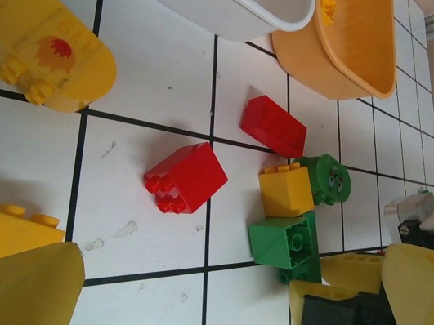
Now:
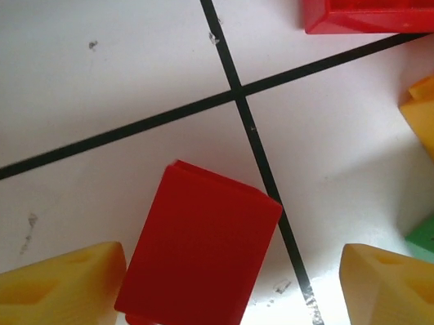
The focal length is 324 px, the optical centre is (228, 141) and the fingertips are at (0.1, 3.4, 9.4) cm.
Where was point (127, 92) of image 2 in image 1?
[173, 114]
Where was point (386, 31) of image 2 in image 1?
[265, 144]
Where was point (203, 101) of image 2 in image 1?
[198, 134]
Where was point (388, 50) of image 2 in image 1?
[262, 152]
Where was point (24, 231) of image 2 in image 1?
[108, 148]
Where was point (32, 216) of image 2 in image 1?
[114, 143]
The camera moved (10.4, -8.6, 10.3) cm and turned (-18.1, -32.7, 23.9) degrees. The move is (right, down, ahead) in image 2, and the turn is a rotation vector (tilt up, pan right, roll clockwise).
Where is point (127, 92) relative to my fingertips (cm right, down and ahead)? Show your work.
Match in image 1: (173, 114)
Lens distortion: small
Without the rotation = (173, 114) rotated by (18.1, 32.7, -23.9) degrees = (333, -14)
Parallax in x = 333 - 127 = 206 px
Pixels from centre = 333 - 228 = 105 px
Depth = (focal length * move right - pixels from centre * move ahead) / parallax = (324 * 10.4 - 105 * 10.3) / 206 = (3369.6 - 1081.5) / 206 = 2288.1 / 206 = 11.1 cm
Right of the camera = (x - centre x) * depth / focal length = (127 - 228) * 11.1 / 324 = -3.5 cm
Down from the camera = (y - centre y) * depth / focal length = (92 - 141) * 11.1 / 324 = -1.7 cm
Offset = (right, down, depth) - fingertips = (-3.5, -1.7, 11.1) - (0.1, 3.4, 9.4) = (-3.6, -5.1, 1.7) cm
Is that point where the fingertips would close? no
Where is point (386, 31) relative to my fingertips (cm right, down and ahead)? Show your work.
Match in image 1: (265, 144)
Lens distortion: small
Without the rotation = (265, 144) rotated by (18.1, 32.7, -23.9) degrees = (468, -46)
Parallax in x = 468 - 386 = 82 px
Pixels from centre = 468 - 228 = 240 px
Depth = (focal length * move right - pixels from centre * move ahead) / parallax = (324 * 10.4 - 240 * 10.3) / 82 = (3369.6 - 2472) / 82 = 897.6 / 82 = 10.9 cm
Right of the camera = (x - centre x) * depth / focal length = (386 - 228) * 10.9 / 324 = 5.3 cm
Down from the camera = (y - centre y) * depth / focal length = (31 - 141) * 10.9 / 324 = -3.7 cm
Offset = (right, down, depth) - fingertips = (5.3, -3.7, 10.9) - (0.1, 3.4, 9.4) = (5.2, -7.1, 1.5) cm
Is that point where the fingertips would close? no
